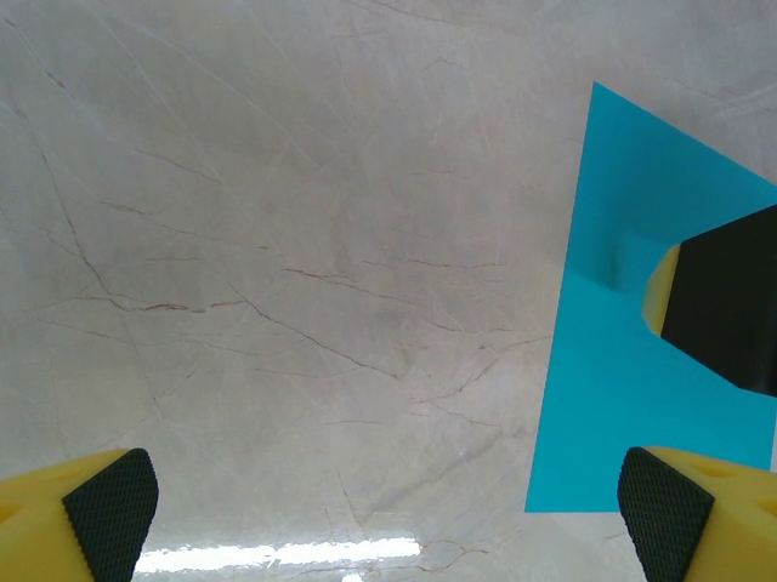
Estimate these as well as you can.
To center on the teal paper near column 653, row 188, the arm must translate right.
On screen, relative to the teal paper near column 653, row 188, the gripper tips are lower.
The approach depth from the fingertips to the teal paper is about 161 millimetres.
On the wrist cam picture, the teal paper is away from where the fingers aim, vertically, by 17 millimetres up.
